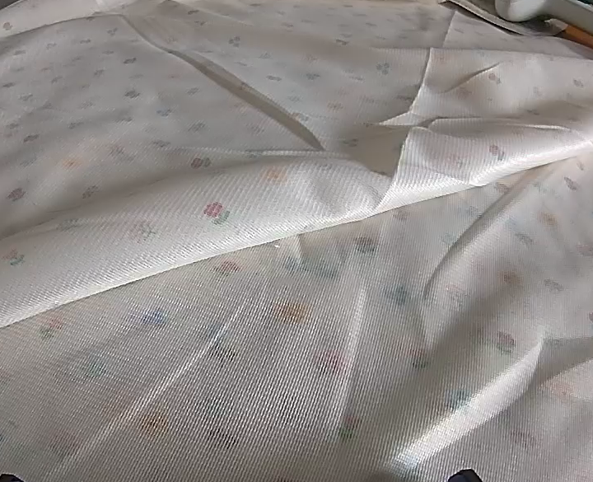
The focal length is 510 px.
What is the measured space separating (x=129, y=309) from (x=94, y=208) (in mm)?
36

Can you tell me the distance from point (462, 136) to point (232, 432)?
0.16 metres

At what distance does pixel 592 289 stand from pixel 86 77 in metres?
0.26

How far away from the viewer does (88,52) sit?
0.931 ft

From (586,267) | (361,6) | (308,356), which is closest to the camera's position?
(308,356)

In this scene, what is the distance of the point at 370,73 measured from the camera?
268 mm

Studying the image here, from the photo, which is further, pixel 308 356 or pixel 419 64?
pixel 419 64

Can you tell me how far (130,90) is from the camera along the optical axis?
0.24m

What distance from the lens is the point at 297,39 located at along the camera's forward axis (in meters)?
0.29

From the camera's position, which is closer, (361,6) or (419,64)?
(419,64)

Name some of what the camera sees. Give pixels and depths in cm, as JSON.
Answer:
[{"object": "creased ridge", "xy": [315, 196], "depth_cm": 16.9}]

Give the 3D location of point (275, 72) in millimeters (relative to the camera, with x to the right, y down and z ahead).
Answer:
(-9, -90, 261)

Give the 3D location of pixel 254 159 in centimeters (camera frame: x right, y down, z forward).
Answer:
(-1.4, -3.0, 18.1)

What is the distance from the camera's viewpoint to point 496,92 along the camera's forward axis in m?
0.26

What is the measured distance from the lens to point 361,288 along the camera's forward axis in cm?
15.5

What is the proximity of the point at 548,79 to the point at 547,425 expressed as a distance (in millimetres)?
229

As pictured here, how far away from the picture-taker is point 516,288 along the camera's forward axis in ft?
0.53

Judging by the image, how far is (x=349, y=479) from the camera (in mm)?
111
